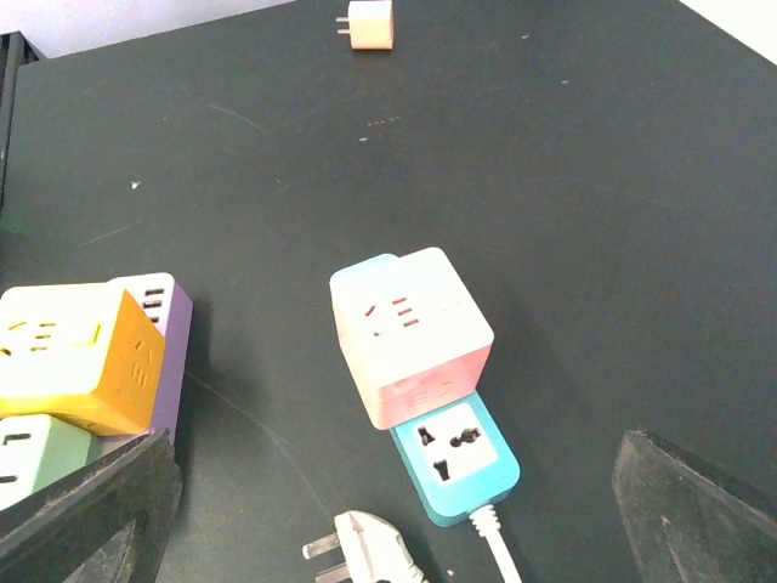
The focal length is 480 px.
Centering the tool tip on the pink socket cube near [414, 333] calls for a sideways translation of one centimetre right.
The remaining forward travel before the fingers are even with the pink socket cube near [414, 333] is eleven centimetres.
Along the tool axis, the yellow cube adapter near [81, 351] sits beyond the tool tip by eleven centimetres.
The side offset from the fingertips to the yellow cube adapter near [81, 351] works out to fourteen centimetres left.
